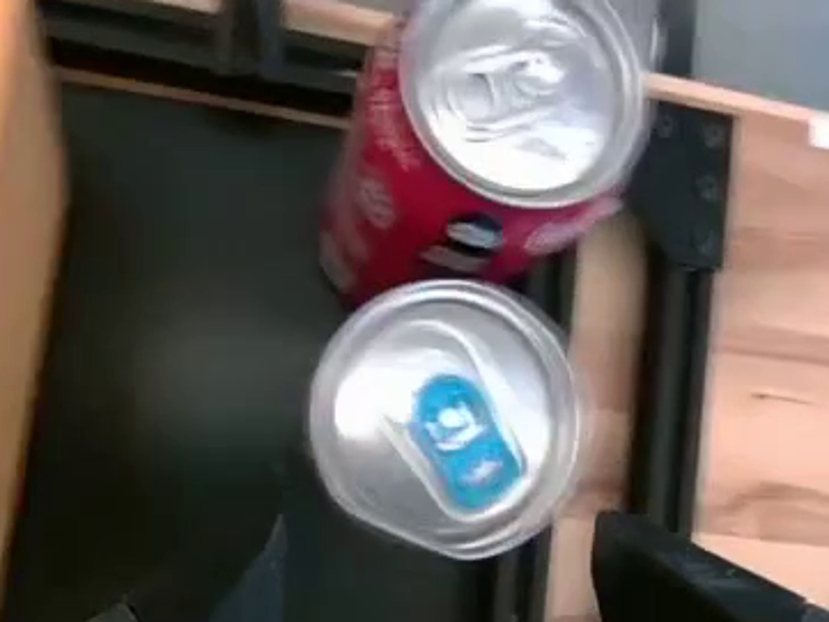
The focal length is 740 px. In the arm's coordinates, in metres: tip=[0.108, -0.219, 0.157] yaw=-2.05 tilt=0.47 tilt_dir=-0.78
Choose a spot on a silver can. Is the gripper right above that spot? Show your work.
Silver can: pixel (444, 425)
Where the gripper would land: (400, 532)
Offset right in the picture ≈ 0.009 m
Offset up in the picture ≈ 0.020 m
Picture right, in the arm's axes = (cos(yaw), sin(yaw)) = (cos(-2.05), sin(-2.05)) = (-0.461, -0.887)
Picture up, in the arm's axes = (-sin(yaw), cos(yaw)) = (0.887, -0.461)
Move = offset right · picture right + offset up · picture up = 0.009 · (-0.461, -0.887) + 0.020 · (0.887, -0.461) = (0.014, -0.017) m
Target = tip + move = (0.108, -0.219) + (0.014, -0.017) = (0.122, -0.236) m
Length of the move = √(0.014² + (-0.017)²) = 0.022 m
Lined up (within 0.02 m)? 0.022 ≥ 0.02, so no
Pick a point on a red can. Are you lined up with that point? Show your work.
Red can: pixel (497, 136)
Where the gripper would land: (400, 532)
Offset right in the picture ≈ 0.022 m
Offset up in the picture ≈ 0.083 m
Picture right, in the arm's axes = (cos(yaw), sin(yaw)) = (cos(-2.05), sin(-2.05)) = (-0.461, -0.887)
Picture up, in the arm's axes = (-sin(yaw), cos(yaw)) = (0.887, -0.461)
Move = offset right · picture right + offset up · picture up = 0.022 · (-0.461, -0.887) + 0.083 · (0.887, -0.461) = (0.063, -0.058) m
Target = tip + move = (0.108, -0.219) + (0.063, -0.058) = (0.171, -0.277) m
Length of the move = √(0.063² + (-0.058)²) = 0.086 m
Lined up (within 0.02 m)? 0.086 ≥ 0.02, so no
